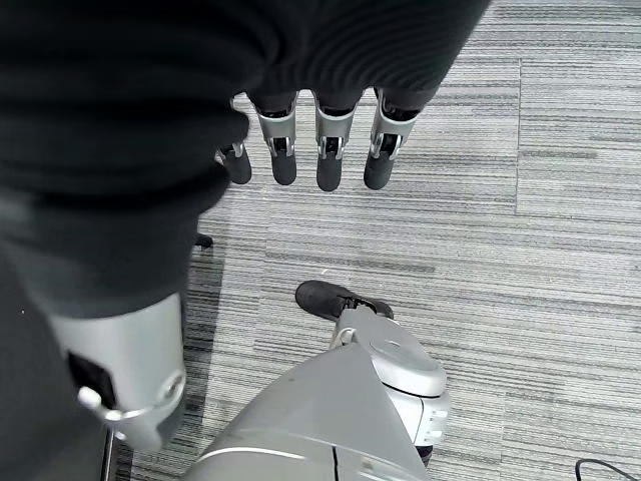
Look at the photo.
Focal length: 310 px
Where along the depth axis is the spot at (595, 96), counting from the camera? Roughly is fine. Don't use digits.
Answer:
fifty-six centimetres
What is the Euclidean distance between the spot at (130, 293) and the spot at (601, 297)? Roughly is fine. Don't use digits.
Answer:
seventy-two centimetres
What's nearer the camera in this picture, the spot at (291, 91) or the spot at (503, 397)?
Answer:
the spot at (291, 91)
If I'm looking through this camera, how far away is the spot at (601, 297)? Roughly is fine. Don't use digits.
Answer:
fifty-three centimetres
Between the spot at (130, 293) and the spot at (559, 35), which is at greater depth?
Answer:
the spot at (559, 35)
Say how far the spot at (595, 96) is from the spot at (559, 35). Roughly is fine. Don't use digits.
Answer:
thirteen centimetres
